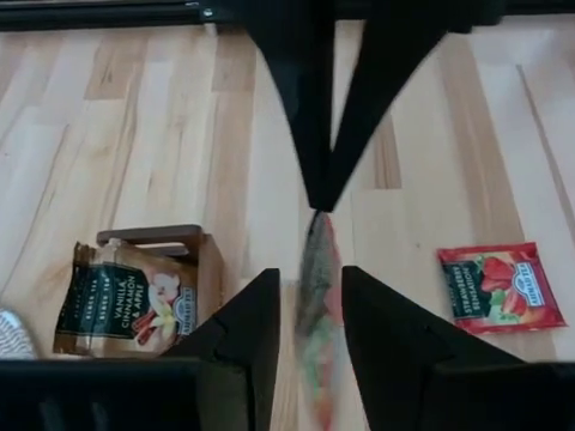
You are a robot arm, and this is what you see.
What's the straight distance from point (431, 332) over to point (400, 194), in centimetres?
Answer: 27.2 centimetres
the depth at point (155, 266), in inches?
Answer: 9.9 inches
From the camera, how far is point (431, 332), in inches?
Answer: 2.7 inches
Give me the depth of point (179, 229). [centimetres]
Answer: 24.8 centimetres
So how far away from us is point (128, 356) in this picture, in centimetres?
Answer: 21.9 centimetres
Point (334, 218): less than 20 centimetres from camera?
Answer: no
